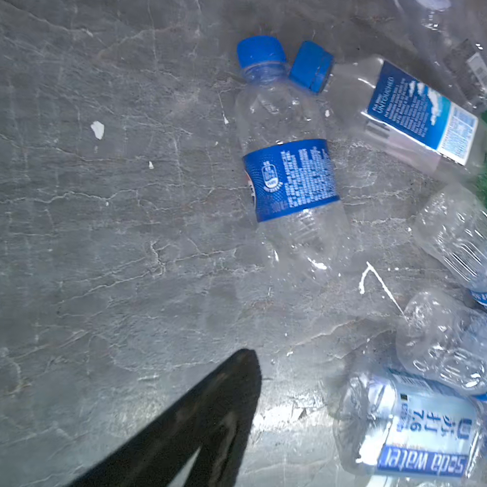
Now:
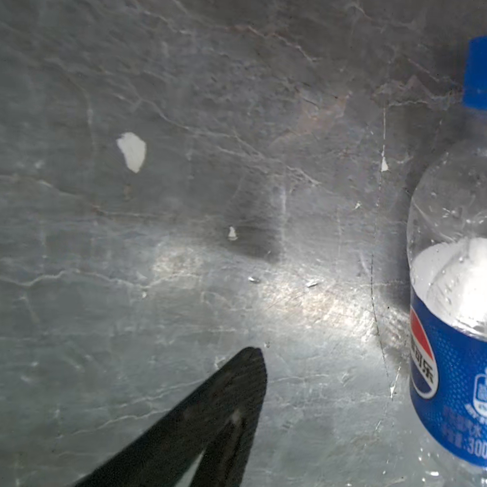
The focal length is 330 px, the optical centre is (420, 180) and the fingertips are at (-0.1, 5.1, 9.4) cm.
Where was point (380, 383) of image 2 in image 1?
[260, 256]
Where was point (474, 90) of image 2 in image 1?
[242, 66]
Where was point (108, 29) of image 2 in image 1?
[85, 80]
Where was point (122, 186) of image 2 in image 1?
[94, 146]
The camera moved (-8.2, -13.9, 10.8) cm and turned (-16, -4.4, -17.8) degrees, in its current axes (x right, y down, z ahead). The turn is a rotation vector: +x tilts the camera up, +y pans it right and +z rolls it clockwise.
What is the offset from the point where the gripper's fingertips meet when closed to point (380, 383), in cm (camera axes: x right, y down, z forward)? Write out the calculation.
Match in image 1: (260, 256)
Lens distortion: small
With the camera's turn undone = (260, 256) rotated by (16, 4.4, 17.8) degrees = (290, 117)
Shift in y = 117 - 383 = -266 px
Pixels from centre = 117 - 180 = -63 px
Depth = (focal length · move down - pixels from centre · move ahead) / shift = (330 · (-13.9) - (-63) · 10.8) / (-266) = (-4587 - (-680.4)) / (-266) = -3906.6 / (-266) = 14.7 cm
Right of the camera ≈ -1.8 cm
Down from the camera ≈ 8.5 cm
From the fingertips = (right, down, depth) - fingertips = (-1.8, 8.5, 14.7) - (-0.1, 5.1, 9.4) = (-1.7, 3.4, 5.3) cm
Is that point where the fingertips would close? no
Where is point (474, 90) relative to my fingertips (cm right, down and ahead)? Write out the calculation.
Match in image 1: (242, 66)
Lens distortion: small
With the camera's turn undone = (242, 66) rotated by (16, 4.4, 17.8) degrees = (309, -99)
Shift in y = -99 - 90 = -189 px
Pixels from centre = -99 - 180 = -279 px
Depth = (focal length · move down - pixels from centre · move ahead) / shift = (330 · (-13.9) - (-279) · 10.8) / (-189) = (-4587 - (-3013.2)) / (-189) = -1573.8 / (-189) = 8.3 cm
Right of the camera ≈ 1.4 cm
Down from the camera ≈ -2.1 cm
From the fingertips = (right, down, depth) - fingertips = (1.4, -2.1, 8.3) - (-0.1, 5.1, 9.4) = (1.5, -7.2, -1.1) cm
Is that point where the fingertips would close? no
